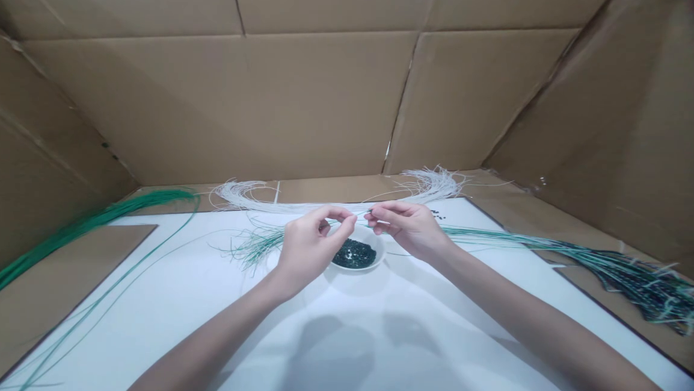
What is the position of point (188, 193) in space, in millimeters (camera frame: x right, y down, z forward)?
(-464, -9, 492)

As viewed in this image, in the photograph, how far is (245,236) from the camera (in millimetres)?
373

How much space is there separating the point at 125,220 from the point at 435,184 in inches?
32.28

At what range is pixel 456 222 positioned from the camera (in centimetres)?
47.5

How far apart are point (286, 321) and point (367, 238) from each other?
0.703 feet

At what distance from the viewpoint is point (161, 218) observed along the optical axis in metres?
0.41

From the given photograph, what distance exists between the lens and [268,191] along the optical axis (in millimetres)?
538

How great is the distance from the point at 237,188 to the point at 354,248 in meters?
0.40

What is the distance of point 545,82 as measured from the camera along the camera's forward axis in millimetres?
525

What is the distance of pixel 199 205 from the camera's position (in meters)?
0.45

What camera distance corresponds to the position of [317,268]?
0.591 feet

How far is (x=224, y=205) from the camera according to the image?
45.9 centimetres

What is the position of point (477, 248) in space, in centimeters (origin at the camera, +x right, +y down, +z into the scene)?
(24.3, 13.2, 41.0)

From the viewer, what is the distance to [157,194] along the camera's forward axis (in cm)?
47.6

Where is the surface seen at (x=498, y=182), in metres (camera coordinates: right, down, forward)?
(0.443, -0.052, 0.646)

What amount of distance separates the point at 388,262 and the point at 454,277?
0.14m
